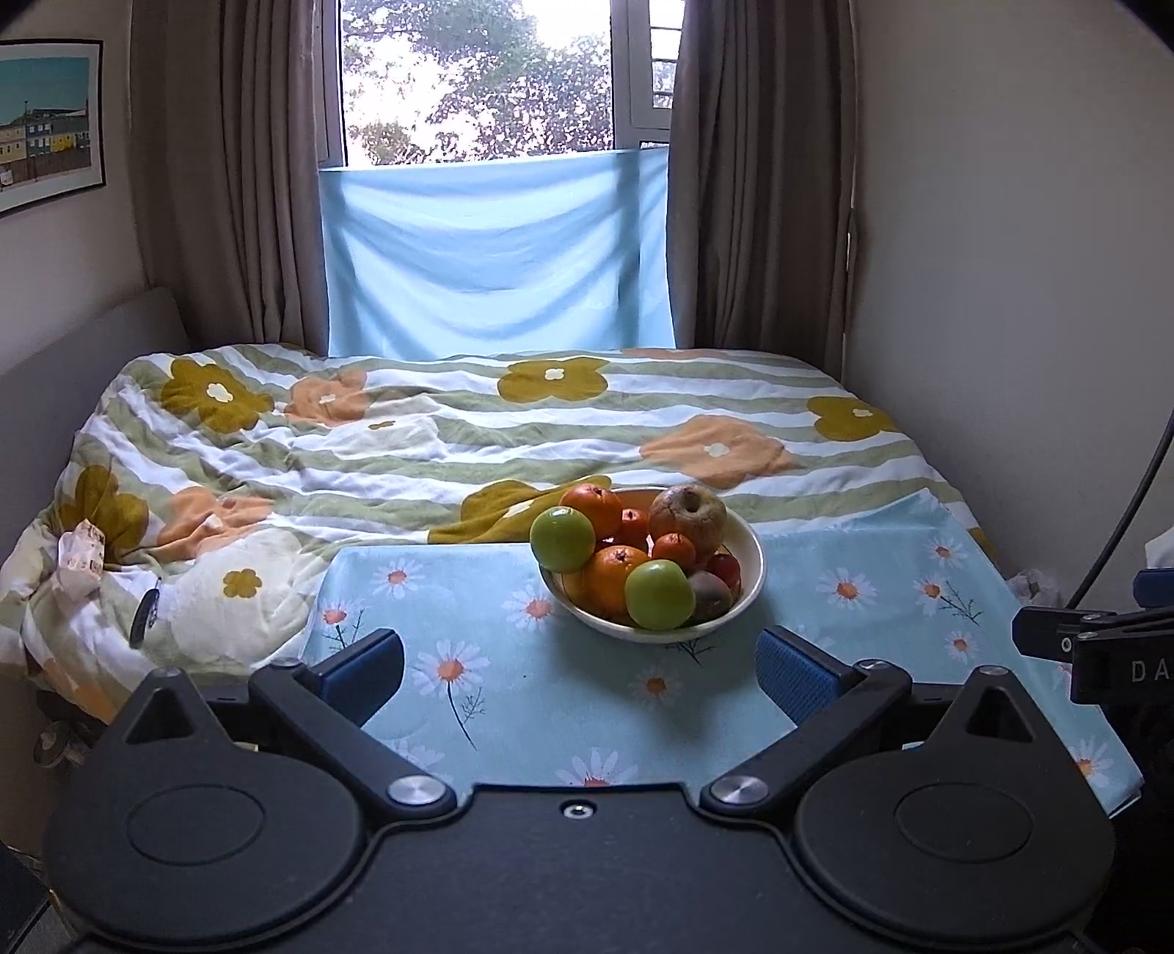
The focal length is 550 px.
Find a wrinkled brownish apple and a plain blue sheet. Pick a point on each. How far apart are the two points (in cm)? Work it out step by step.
Wrinkled brownish apple: pixel (688, 518), depth ≈ 46.6 cm
Plain blue sheet: pixel (500, 250), depth ≈ 155.2 cm
Difference in the image plane ≈ 87.6 cm
Depth difference = 155.2 - 46.6 = 108.6 cm
Straight-line distance = √(difference in the image plane² + depth difference²) = √(87.6² + 108.6²) = 139.5 cm
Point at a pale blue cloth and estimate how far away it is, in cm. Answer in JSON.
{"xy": [470, 632], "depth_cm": 44.6}
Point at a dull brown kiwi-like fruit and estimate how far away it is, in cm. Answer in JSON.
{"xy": [710, 595], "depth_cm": 41.1}
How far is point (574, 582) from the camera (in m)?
0.45
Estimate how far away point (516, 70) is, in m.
1.26
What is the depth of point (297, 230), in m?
1.34
